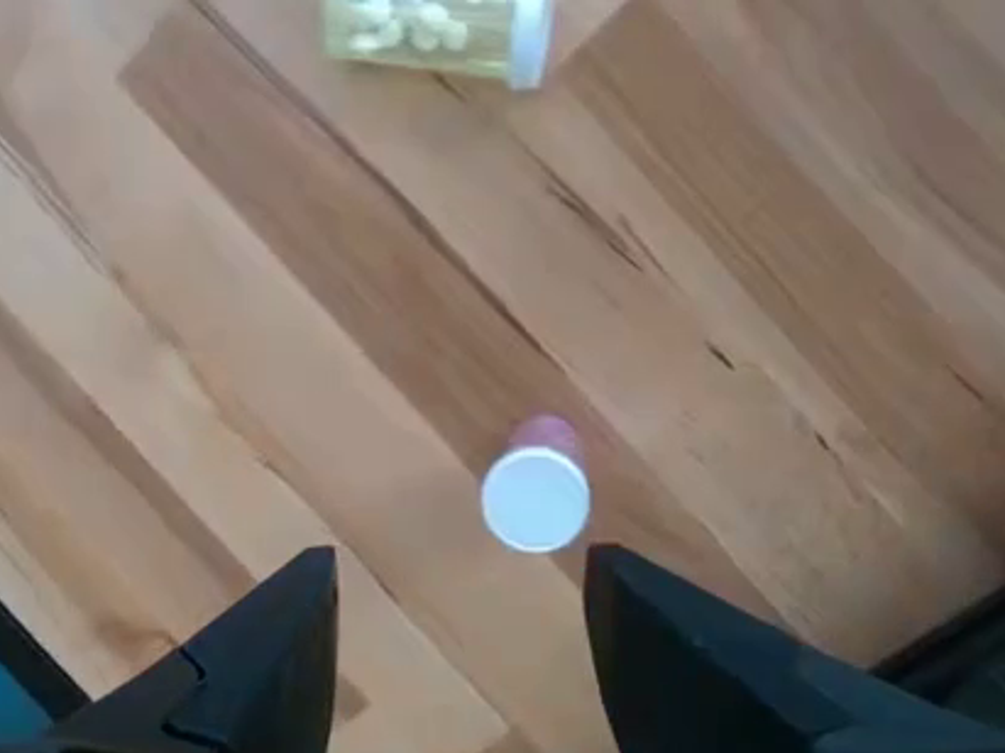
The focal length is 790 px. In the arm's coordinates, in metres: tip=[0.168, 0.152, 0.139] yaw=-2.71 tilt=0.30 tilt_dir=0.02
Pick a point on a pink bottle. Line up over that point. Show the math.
Pink bottle: at (534, 497)
Going straight down, the gripper lands at: (563, 387)
Error right in the picture: about -0.002 m
Error up in the picture: about -0.018 m
Picture right, in the arm's axes = (cos(yaw), sin(yaw)) = (cos(-2.71), sin(-2.71)) = (-0.908, -0.418)
Picture up, in the arm's axes = (-sin(yaw), cos(yaw)) = (0.418, -0.908)
Move = error right * picture right + error up * picture up = -0.002 * (-0.908, -0.418) + (-0.018) * (0.418, -0.908) = (-0.006, 0.017) m
Target = tip + move = (0.168, 0.152) + (-0.006, 0.017) = (0.162, 0.169) m
Length of the move = sqrt((-0.006)^2 + 0.017^2) = 0.018 m
Lined up already (within 0.02 m)? 0.018 < 0.02, so yes
